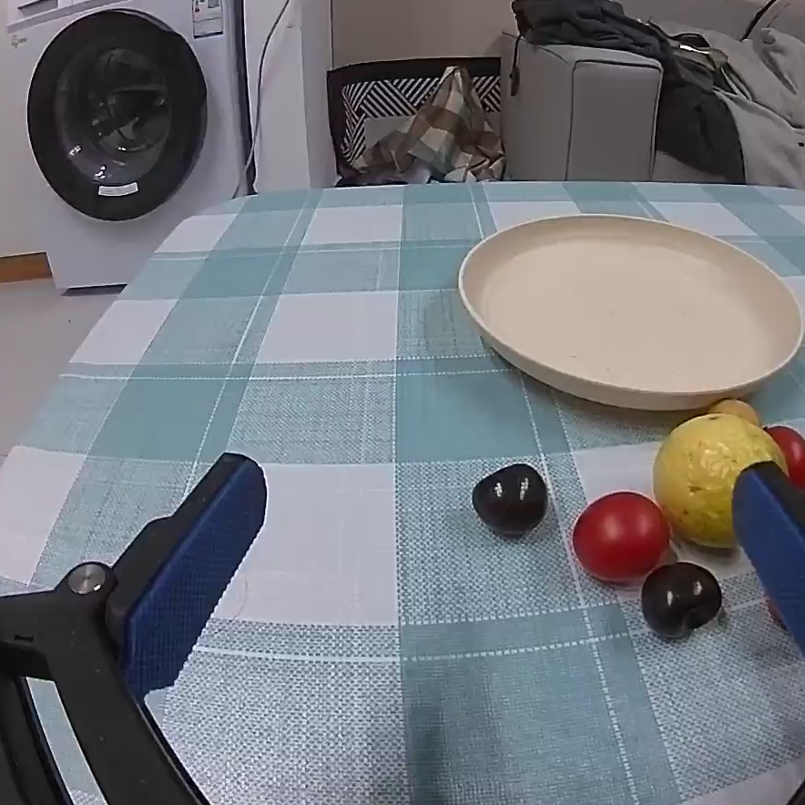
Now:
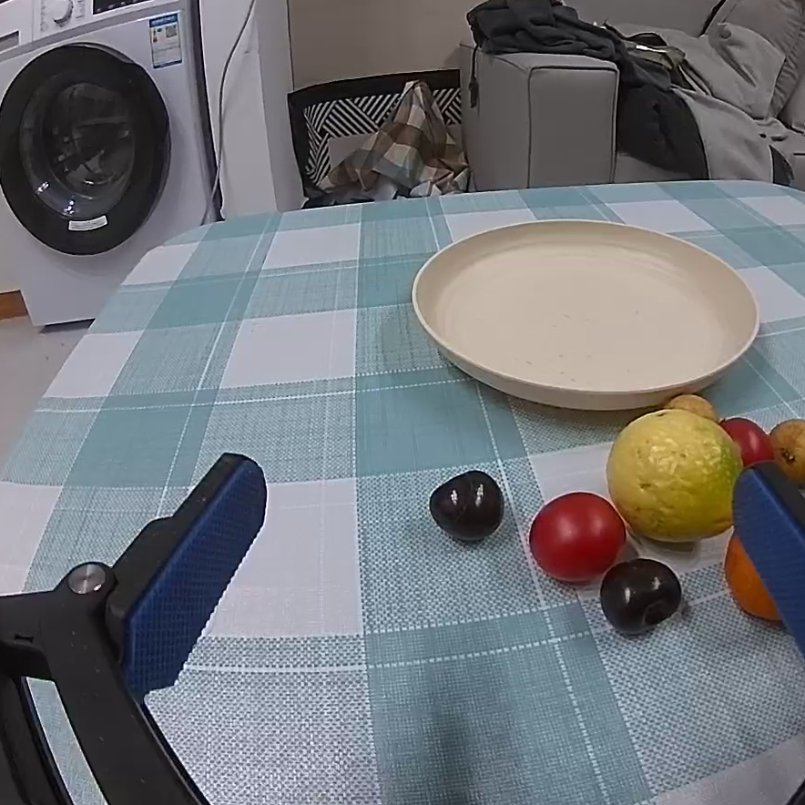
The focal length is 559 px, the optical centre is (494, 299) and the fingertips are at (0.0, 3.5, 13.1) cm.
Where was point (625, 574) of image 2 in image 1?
[667, 577]
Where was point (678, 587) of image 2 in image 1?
[718, 593]
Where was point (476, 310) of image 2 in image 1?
[522, 300]
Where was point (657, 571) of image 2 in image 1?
[699, 575]
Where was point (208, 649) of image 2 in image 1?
[234, 633]
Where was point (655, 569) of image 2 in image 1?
[696, 573]
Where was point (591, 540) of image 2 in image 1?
[636, 541]
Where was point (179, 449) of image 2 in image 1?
[211, 424]
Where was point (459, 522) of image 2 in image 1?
[502, 515]
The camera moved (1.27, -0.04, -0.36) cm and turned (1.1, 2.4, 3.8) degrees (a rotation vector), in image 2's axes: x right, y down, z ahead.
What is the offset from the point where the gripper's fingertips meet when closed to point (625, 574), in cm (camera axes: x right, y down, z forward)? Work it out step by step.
In image 1: (667, 577)
Lens distortion: too large to triangulate
Depth ≈ 15.4 cm
Right of the camera ≈ 4.0 cm
Down from the camera ≈ 8.5 cm
Offset = (right, down, depth) − fingertips = (4.0, 8.5, 15.4) − (0.0, 3.5, 13.1) = (4.0, 5.0, 2.3) cm
Is that point where the fingertips would close? no
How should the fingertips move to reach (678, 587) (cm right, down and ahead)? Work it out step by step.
In image 1: (718, 593)
Lens distortion: too large to triangulate
Depth ≈ 15.0 cm
Right of the camera ≈ 5.7 cm
Down from the camera ≈ 9.0 cm
Offset = (right, down, depth) − fingertips = (5.7, 9.0, 15.0) − (0.0, 3.5, 13.1) = (5.7, 5.5, 1.9) cm
Is that point where the fingertips would close? no
